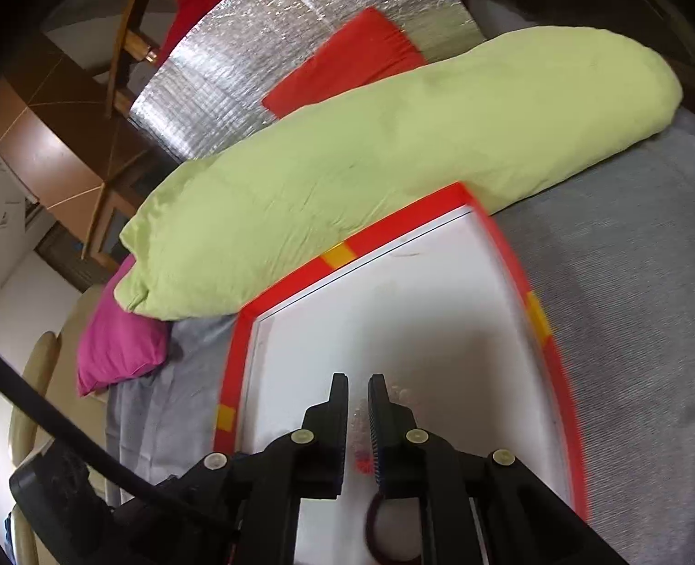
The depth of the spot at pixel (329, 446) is 7.6 centimeters.
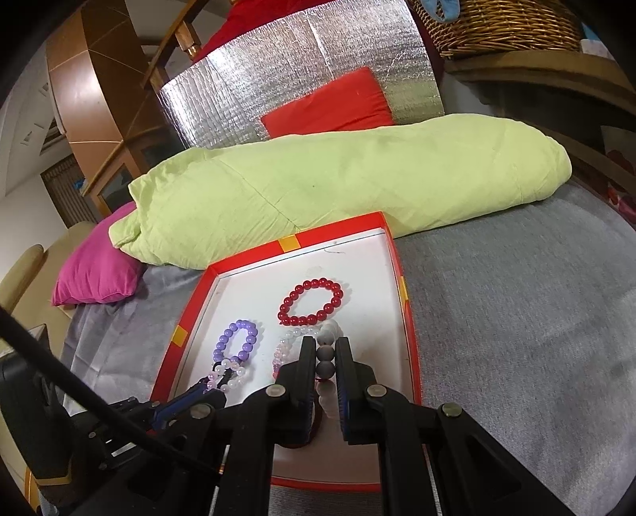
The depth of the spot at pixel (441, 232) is 26.7 centimeters.
